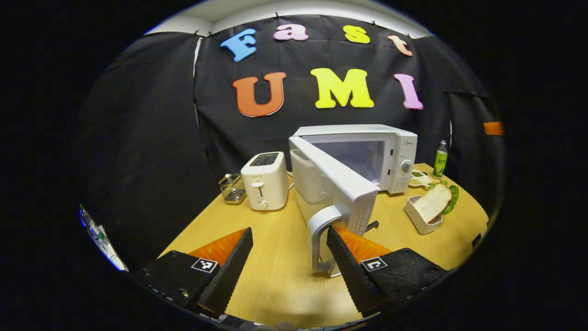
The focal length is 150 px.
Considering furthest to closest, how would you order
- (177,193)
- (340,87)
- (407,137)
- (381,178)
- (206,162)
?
1. (206,162)
2. (340,87)
3. (177,193)
4. (381,178)
5. (407,137)

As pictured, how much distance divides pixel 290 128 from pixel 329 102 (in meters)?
0.285

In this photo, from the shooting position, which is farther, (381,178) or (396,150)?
(381,178)

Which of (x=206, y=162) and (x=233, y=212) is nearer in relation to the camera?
(x=233, y=212)

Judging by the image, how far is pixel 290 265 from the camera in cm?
24.9

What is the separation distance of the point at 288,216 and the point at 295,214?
23 mm

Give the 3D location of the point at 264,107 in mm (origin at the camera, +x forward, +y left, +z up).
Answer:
(744, 156, 378)

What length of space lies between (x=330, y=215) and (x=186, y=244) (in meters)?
0.426

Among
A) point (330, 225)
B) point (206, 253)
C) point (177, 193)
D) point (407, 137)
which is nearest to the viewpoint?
point (206, 253)

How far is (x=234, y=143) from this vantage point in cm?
79.1

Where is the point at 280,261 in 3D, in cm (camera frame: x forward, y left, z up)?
(25.9, 2.6, -23.3)

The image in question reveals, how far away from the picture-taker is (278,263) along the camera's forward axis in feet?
0.838

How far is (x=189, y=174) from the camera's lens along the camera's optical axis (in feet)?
2.257

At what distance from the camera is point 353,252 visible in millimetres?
88

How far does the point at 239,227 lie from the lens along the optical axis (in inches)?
14.95

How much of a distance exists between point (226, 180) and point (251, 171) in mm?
203

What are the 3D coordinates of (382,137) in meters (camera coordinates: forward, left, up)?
(0.386, -0.279, 0.107)

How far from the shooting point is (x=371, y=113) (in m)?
0.732

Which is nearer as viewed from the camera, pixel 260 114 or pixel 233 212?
pixel 233 212

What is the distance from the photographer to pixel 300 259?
10.36 inches

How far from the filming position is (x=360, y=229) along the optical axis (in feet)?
0.433

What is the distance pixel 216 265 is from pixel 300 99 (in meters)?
0.846

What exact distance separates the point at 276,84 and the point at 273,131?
1.037 ft
